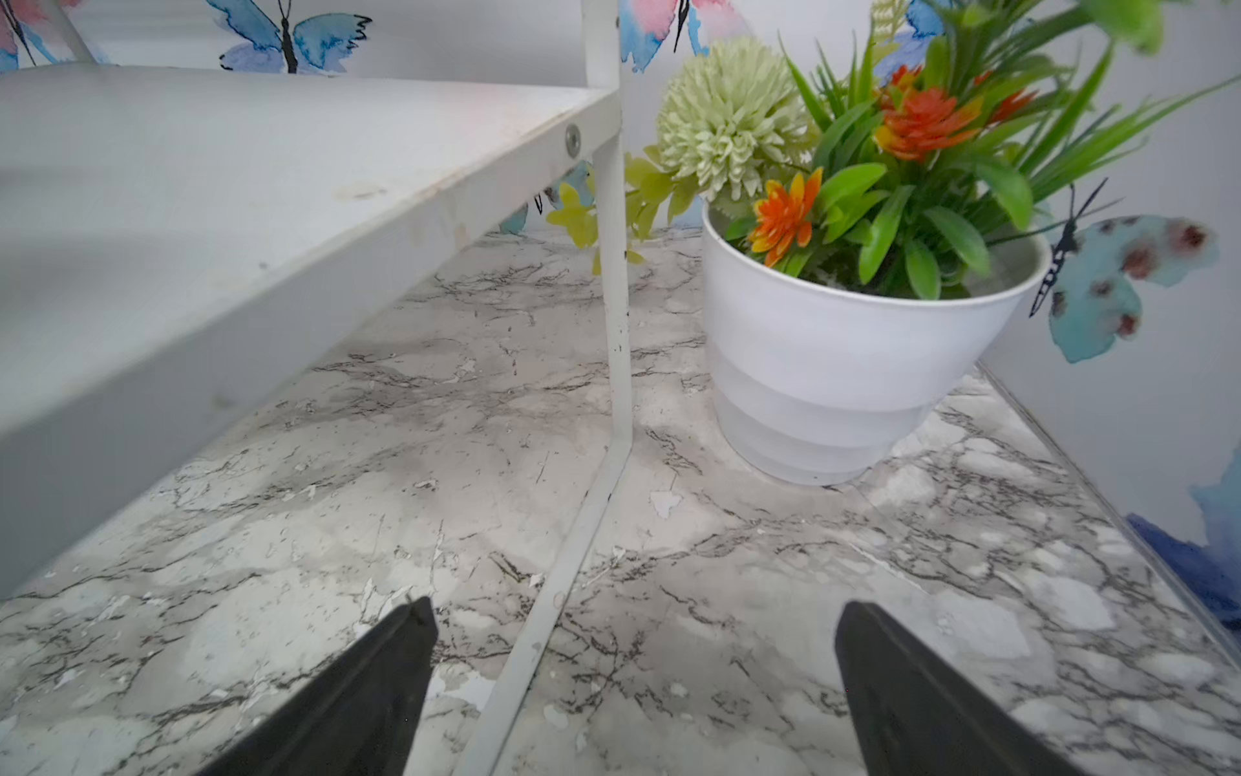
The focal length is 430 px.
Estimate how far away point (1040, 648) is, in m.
0.171
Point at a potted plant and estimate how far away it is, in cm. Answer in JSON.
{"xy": [902, 260], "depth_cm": 15.9}
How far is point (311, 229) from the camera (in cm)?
7.3
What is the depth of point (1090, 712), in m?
0.157
